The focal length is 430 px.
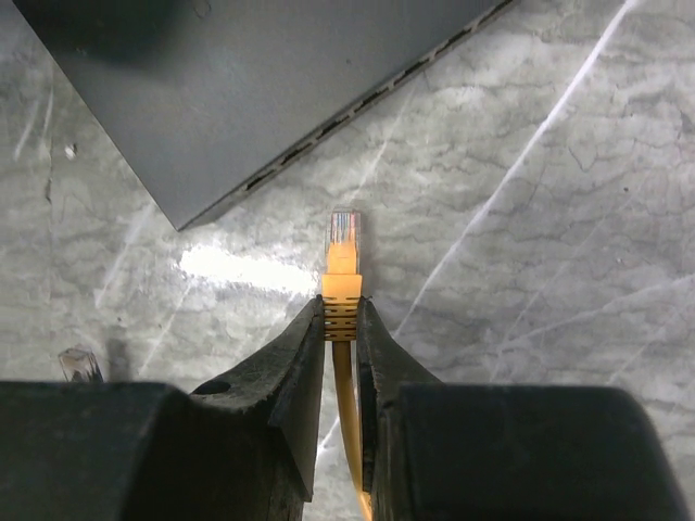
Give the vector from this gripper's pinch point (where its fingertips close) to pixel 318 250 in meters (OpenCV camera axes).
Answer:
(-0.008, -0.021, 0.006)

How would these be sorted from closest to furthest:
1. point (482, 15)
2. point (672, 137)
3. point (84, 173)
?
1. point (482, 15)
2. point (672, 137)
3. point (84, 173)

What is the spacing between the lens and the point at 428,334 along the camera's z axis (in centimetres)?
15.7

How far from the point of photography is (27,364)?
7.06 inches

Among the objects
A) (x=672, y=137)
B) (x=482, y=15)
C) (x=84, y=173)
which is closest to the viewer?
(x=482, y=15)

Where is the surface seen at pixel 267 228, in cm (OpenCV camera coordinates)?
(-3.2, -1.1, 15.6)

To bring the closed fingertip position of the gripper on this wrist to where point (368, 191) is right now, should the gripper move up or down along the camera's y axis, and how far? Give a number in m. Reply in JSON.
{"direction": "up", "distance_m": 0.042}

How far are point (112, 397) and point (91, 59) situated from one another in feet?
0.424

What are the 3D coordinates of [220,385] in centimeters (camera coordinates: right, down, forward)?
(-2.4, 2.3, 7.5)

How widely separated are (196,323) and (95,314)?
43 millimetres

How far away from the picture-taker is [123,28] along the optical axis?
122mm

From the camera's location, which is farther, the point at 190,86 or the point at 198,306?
the point at 198,306

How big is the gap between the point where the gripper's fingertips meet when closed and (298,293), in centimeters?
2.0

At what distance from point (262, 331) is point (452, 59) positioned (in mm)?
118

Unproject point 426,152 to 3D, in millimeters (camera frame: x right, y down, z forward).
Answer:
(24, -36, 144)

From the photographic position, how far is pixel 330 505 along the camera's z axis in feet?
0.580

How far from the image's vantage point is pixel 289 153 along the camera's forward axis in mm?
126

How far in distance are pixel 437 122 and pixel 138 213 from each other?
0.374 feet

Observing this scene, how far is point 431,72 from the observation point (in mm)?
139

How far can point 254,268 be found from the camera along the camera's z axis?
15.9 cm

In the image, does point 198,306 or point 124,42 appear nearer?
point 124,42

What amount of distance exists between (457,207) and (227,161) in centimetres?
7.7

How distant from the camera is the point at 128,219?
0.161 m

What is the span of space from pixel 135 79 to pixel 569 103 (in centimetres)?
13.5

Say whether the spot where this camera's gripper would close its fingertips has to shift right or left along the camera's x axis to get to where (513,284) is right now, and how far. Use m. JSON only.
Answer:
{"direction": "right", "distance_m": 0.061}

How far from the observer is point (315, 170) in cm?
15.0

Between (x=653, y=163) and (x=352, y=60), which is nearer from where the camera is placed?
(x=352, y=60)
